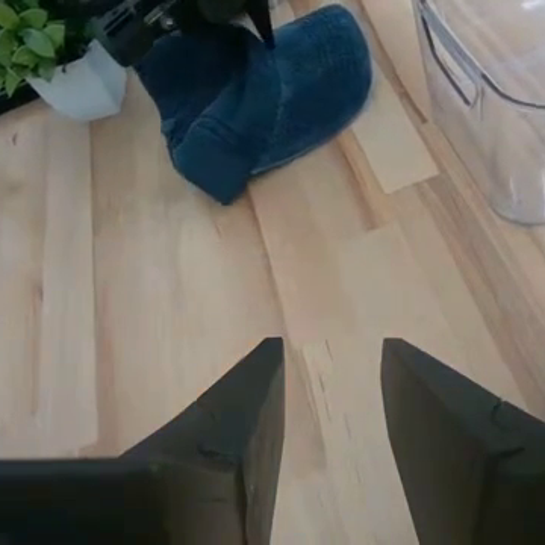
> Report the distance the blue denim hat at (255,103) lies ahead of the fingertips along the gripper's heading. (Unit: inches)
11.4 in ahead.
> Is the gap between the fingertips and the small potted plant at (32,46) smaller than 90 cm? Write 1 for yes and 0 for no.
1
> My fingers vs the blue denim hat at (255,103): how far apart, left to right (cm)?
3.8 cm to the left, approximately.
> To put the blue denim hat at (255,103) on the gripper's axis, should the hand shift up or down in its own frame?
The gripper should go up.
